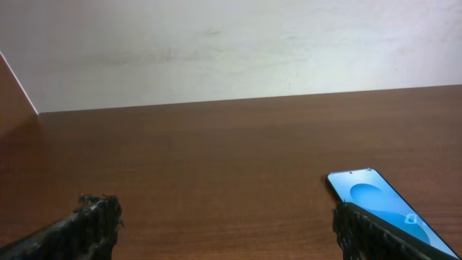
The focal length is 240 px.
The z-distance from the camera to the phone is 31 centimeters.
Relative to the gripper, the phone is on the right.
